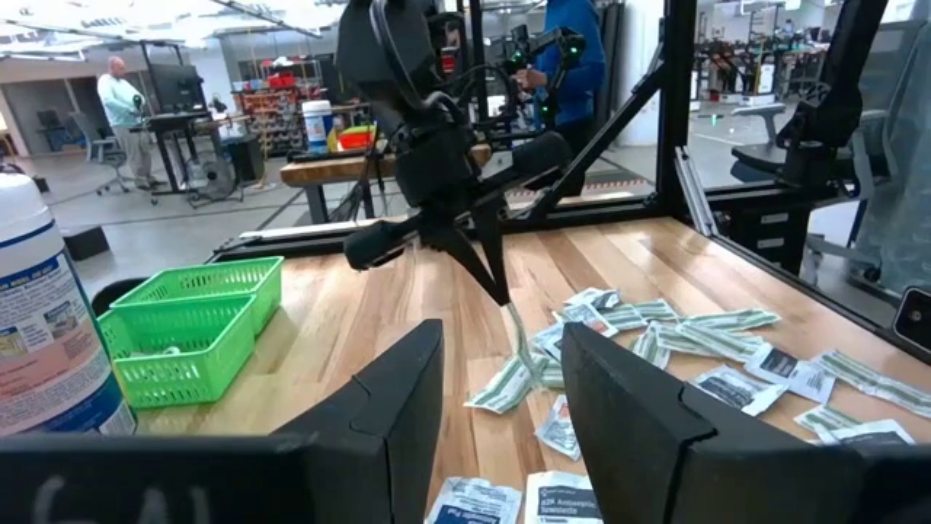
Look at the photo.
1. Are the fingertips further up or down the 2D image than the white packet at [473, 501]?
Up
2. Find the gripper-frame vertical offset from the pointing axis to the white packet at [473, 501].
7.1 inches down
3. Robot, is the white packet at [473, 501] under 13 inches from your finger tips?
Yep
